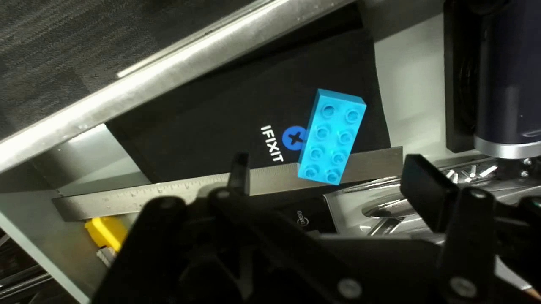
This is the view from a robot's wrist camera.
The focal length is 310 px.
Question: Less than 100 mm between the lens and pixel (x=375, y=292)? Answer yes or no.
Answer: yes

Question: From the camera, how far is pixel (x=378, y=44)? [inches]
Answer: Its depth is about 9.7 in.

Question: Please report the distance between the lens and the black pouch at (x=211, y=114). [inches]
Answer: It's 9.0 in away.

